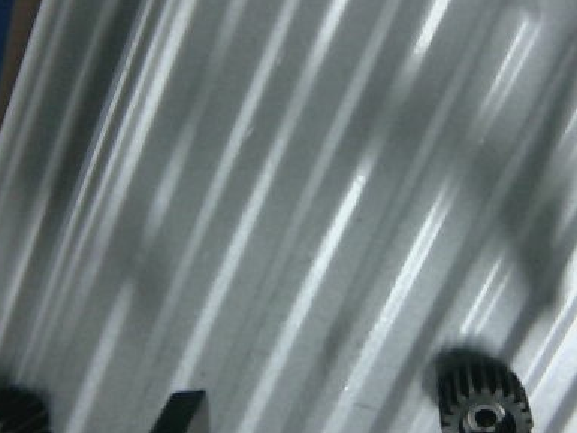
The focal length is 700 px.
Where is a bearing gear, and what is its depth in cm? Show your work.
Position in the image: (483, 402)
Opposite edges: (441, 422), (527, 401)
Size in the image = √((527 − 441)² + (422 − 401)²) = 89 px
Physical size ≈ 2.0 cm
Depth = focal length × physical size / size in the image = 700 × 2.0 / 89 = 15.7 cm
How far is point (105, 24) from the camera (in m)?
0.150
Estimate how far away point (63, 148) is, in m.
0.157
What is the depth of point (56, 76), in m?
0.154
